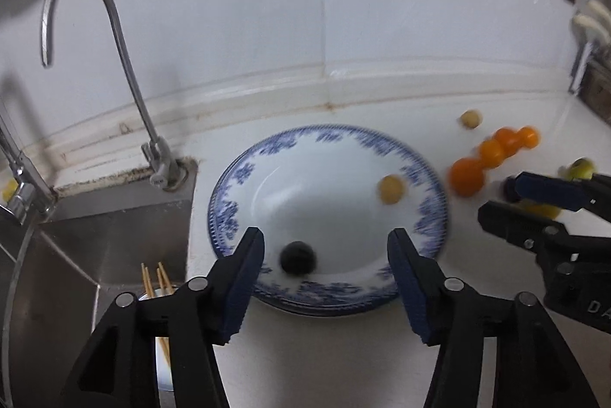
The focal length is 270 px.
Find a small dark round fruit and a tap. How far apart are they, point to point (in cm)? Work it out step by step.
Small dark round fruit: pixel (298, 259), depth ≈ 18.3 cm
Tap: pixel (168, 174), depth ≈ 25.7 cm
Difference in the image plane ≈ 16.4 cm
Depth difference = 25.7 − 18.3 = 7.4 cm
Distance = √(difference in the image plane² + depth difference²) = √(16.4² + 7.4²) = 18.0 cm
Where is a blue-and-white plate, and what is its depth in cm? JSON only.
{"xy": [305, 184], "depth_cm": 25.9}
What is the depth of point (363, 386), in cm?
12.7
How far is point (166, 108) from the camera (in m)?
0.311
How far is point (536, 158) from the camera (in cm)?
29.1
